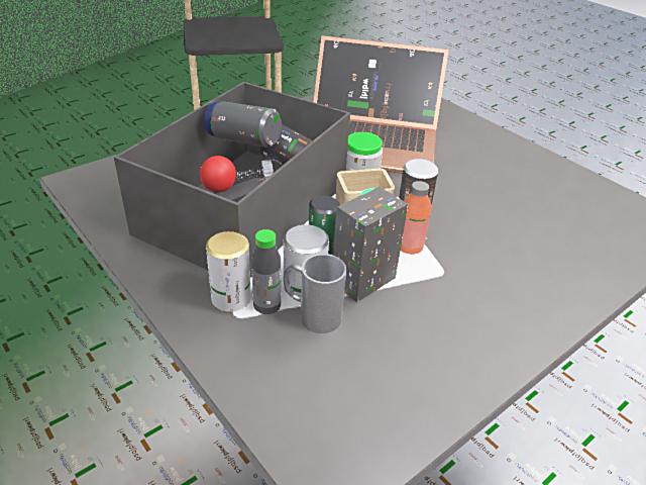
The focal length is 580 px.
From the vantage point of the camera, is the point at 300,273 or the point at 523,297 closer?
the point at 300,273

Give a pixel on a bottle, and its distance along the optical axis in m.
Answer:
(416, 218), 1.044 m

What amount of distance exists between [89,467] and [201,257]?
82.8 cm

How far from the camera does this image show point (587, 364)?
184.7cm

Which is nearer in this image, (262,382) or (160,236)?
(262,382)

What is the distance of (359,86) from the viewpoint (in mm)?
1475

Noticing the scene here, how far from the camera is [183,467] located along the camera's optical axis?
4.974ft

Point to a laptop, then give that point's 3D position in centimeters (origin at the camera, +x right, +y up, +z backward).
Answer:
(385, 93), at (15.6, 37.5, -146.9)

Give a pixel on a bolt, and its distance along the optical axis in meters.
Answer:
(258, 173), 1.189 meters

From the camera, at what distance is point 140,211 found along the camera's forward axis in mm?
1044

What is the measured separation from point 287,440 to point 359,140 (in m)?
0.664

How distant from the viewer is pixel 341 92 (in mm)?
1483

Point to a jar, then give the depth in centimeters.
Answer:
(243,123), 108.7 centimeters

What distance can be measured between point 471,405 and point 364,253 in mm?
277

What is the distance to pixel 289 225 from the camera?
1095 mm

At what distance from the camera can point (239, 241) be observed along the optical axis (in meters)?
0.910

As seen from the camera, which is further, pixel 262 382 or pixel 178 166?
pixel 178 166

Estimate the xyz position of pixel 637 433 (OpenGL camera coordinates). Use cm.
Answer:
(89.2, -54.3, -165.6)

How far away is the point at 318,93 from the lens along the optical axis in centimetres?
149.1

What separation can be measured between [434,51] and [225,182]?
70.5 centimetres

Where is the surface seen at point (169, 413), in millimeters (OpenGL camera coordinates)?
(-432, -480, -1639)
